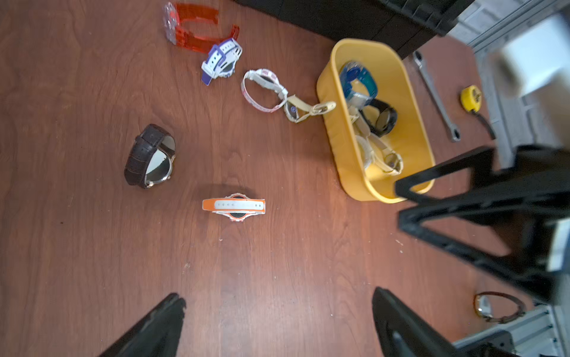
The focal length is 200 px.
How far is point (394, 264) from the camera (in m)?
0.346
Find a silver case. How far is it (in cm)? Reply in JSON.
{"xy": [149, 156], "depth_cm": 19.0}
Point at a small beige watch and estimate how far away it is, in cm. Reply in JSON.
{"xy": [303, 109], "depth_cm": 30.7}
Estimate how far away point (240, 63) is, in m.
0.306
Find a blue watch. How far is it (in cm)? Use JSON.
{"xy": [359, 80], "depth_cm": 37.0}
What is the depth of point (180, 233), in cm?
23.8
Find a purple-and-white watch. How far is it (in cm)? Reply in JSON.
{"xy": [220, 60], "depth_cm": 26.1}
